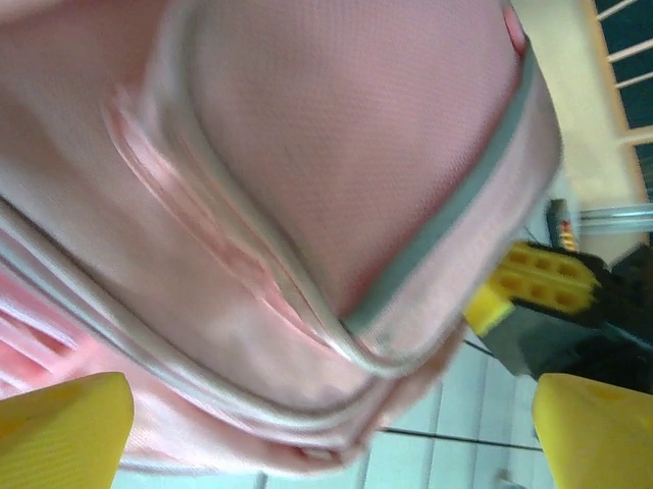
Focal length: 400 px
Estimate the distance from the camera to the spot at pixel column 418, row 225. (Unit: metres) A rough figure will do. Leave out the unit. 0.14
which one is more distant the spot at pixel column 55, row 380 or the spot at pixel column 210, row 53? spot at pixel column 55, row 380
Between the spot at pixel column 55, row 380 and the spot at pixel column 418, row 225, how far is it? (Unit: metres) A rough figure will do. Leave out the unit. 0.12
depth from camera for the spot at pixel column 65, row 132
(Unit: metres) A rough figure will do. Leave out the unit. 0.10
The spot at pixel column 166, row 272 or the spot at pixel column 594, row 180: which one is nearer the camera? spot at pixel column 166, row 272
